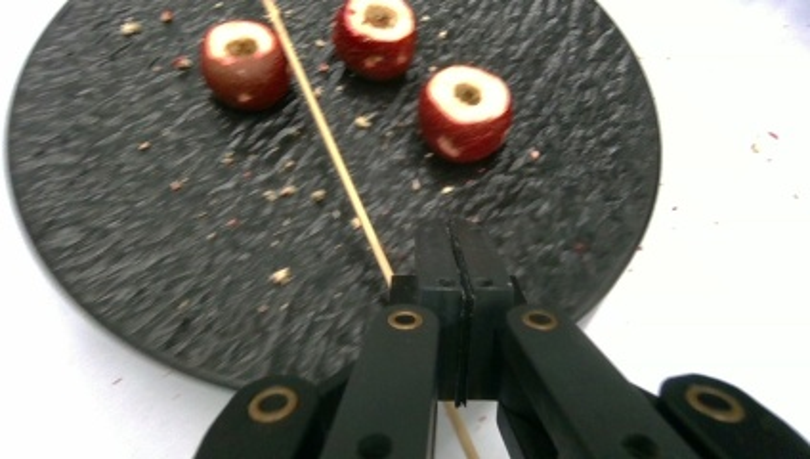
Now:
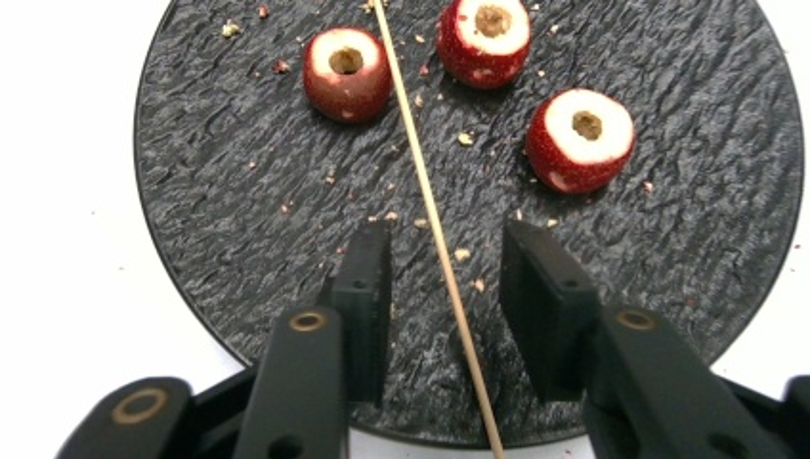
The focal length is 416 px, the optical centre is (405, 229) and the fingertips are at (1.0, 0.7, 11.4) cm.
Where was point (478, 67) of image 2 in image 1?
[369, 55]
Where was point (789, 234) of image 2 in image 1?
[656, 179]
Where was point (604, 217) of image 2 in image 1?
[496, 182]
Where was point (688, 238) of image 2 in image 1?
[572, 192]
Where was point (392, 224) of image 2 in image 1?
[290, 197]
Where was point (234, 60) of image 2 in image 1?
[132, 55]
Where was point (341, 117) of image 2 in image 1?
[239, 102]
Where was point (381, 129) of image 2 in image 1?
[281, 115]
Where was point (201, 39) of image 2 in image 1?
[97, 35]
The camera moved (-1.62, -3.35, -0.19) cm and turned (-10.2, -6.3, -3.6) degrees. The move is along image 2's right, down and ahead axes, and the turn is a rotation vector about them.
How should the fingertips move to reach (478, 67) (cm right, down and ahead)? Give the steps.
Same point in image 1: (369, 55)
Lens distortion: small
With the camera's turn undone = (369, 55) rotated by (10.2, 6.3, 3.6) degrees = (428, -40)
Disparity in y = -40 - 67 = -107 px
Pixels from centre = -40 - 229 = -269 px
Depth = (focal length × move down - pixels from centre × move ahead) / disparity = (416 × (-3.35) - (-269) × (-0.19)) / (-107) = (-1393.6 - 51.11) / (-107) = -1444.71 / (-107) = 13.5 cm
Right of the camera = (x - centre x) × depth / focal length = (478 - 405) × 13.5 / 416 = 2.4 cm
Down from the camera = (y - centre y) × depth / focal length = (67 - 229) × 13.5 / 416 = -5.3 cm
Offset = (right, down, depth) - fingertips = (2.4, -5.3, 13.5) - (1.0, 0.7, 11.4) = (1.4, -6.0, 2.1) cm
Between the fingers? no
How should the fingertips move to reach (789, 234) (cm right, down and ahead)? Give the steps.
Same point in image 1: (656, 179)
Lens distortion: small
With the camera's turn undone = (656, 179) rotated by (10.2, 6.3, 3.6) degrees = (740, 114)
Disparity in y = 114 - 234 = -120 px
Pixels from centre = 114 - 229 = -115 px
Depth = (focal length × move down - pixels from centre × move ahead) / disparity = (416 × (-3.35) - (-115) × (-0.19)) / (-120) = (-1393.6 - 21.85) / (-120) = -1415.45 / (-120) = 11.8 cm
Right of the camera = (x - centre x) × depth / focal length = (789 - 405) × 11.8 / 416 = 10.9 cm
Down from the camera = (y - centre y) × depth / focal length = (234 - 229) × 11.8 / 416 = 0.1 cm
Offset = (right, down, depth) - fingertips = (10.9, 0.1, 11.8) - (1.0, 0.7, 11.4) = (9.9, -0.6, 0.4) cm
Between the fingers? no
